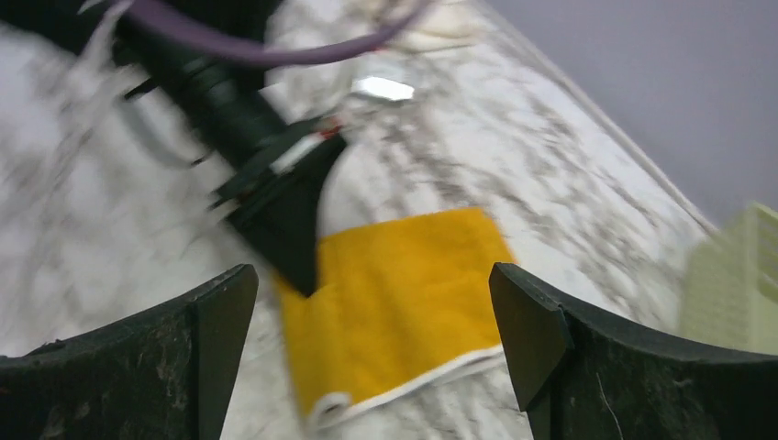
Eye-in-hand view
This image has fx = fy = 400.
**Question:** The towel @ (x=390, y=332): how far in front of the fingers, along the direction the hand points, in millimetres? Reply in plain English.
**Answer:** The remaining forward travel before the fingers are even with the towel @ (x=390, y=332) is 45 millimetres.

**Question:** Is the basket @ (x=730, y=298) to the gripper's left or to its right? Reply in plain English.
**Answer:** Aligning the TCP with the basket @ (x=730, y=298) requires a shift to the right.

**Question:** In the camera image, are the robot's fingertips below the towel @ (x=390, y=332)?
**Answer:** No.

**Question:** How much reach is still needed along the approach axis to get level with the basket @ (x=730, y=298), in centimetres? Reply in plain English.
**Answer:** To be level with the basket @ (x=730, y=298), the gripper must still advance 8.2 centimetres.

